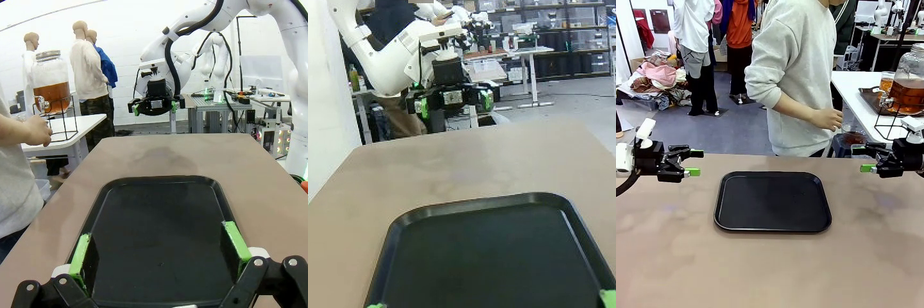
Point (454,257) vs point (568,299), which is nearer the lens?
Point (568,299).
How far off is the tray at (486,281) from point (441,245) (millimeters)?
103 millimeters.
Tell which is farther away: point (582,236) or point (484,208).
Point (484,208).
depth check: the tray at (486,281) vs point (547,109), which is farther
Point (547,109).
the depth at point (441,245) (millimeters)?
504 millimeters.
What distance separates point (312,2) from point (568,299) (millimeters)?
1842 millimeters.
